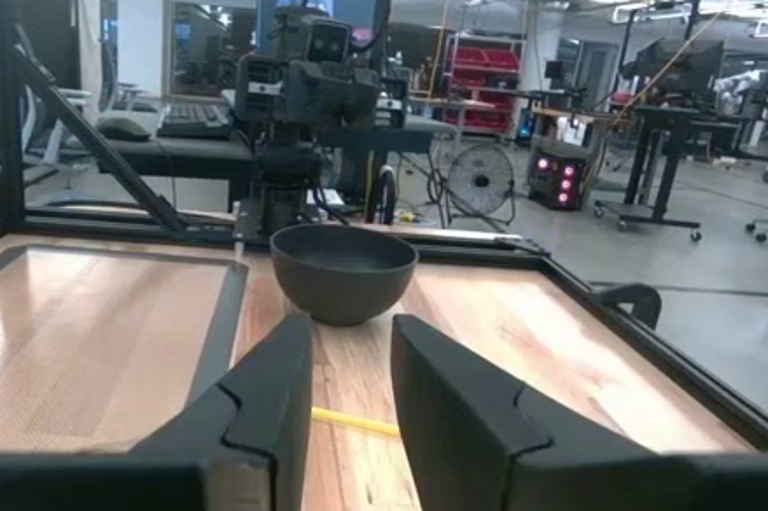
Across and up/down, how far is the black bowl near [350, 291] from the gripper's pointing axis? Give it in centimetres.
right 3.5; down 17.5
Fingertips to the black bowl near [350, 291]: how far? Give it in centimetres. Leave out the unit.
41.9
